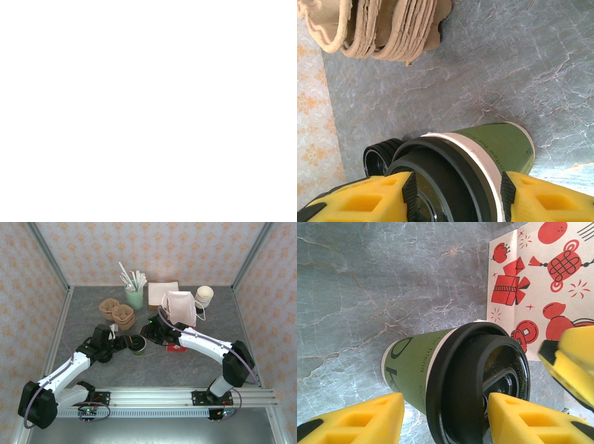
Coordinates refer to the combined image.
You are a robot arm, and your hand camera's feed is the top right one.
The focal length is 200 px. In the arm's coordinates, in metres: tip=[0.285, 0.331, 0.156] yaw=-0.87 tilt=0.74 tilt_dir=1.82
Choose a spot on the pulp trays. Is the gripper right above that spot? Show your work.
Pulp trays: pixel (377, 17)
Going straight down, the gripper lands at: (548, 122)
Gap right in the picture ≈ -0.115 m
Gap up in the picture ≈ 0.096 m
Picture right, in the arm's axes = (cos(yaw), sin(yaw)) = (cos(-0.87), sin(-0.87)) = (0.645, -0.764)
Picture up, in the arm's axes = (-sin(yaw), cos(yaw)) = (0.764, 0.645)
Move = gap right * picture right + gap up * picture up = -0.115 * (0.645, -0.764) + 0.096 * (0.764, 0.645) = (-0.001, 0.150) m
New position = tip + move = (0.285, 0.331) + (-0.001, 0.150) = (0.284, 0.481) m
Length of the move = sqrt((-0.001)^2 + 0.150^2) = 0.150 m
Lined up (within 0.02 m)? 0.150 >= 0.02, so no
